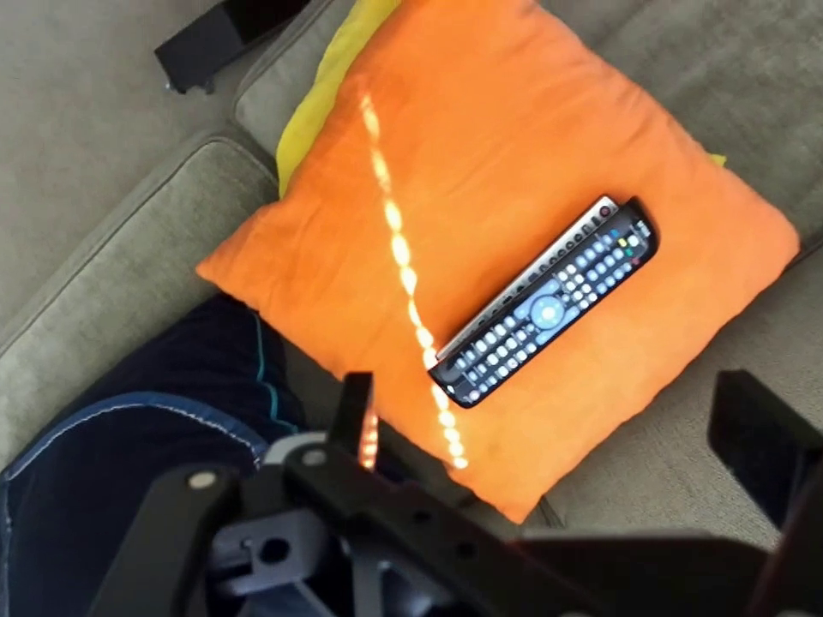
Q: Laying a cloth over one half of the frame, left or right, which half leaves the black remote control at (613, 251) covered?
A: right
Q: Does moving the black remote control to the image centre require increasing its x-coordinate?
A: no
